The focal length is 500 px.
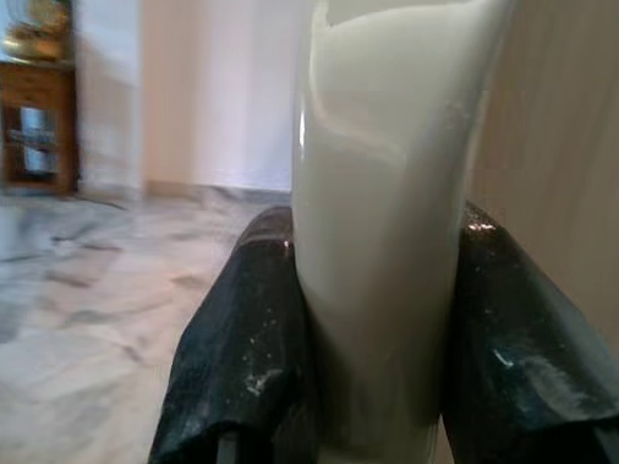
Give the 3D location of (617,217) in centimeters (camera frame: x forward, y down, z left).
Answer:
(80.9, -2.4, -49.5)

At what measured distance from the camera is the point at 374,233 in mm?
58

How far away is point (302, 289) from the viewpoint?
0.063 m

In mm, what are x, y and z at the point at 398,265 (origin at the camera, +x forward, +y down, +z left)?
(59, 4, -11)

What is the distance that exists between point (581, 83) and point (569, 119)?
5.4cm

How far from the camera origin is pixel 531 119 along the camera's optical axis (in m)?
0.765

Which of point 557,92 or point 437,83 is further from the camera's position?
point 557,92

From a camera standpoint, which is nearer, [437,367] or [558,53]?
[437,367]

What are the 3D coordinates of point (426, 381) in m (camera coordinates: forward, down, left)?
(0.066, 0.020, -0.016)

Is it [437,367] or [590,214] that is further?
[590,214]

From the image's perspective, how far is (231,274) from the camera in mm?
62

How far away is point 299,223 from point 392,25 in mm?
27

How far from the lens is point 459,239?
0.063 metres

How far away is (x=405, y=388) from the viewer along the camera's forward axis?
0.215 feet

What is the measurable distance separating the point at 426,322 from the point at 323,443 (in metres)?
0.023

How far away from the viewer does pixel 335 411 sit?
6.7 centimetres

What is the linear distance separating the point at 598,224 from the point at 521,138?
19.6cm

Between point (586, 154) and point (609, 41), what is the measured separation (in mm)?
168

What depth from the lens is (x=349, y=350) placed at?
63 mm

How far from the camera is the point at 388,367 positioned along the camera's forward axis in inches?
2.51

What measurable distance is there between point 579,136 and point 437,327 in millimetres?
829
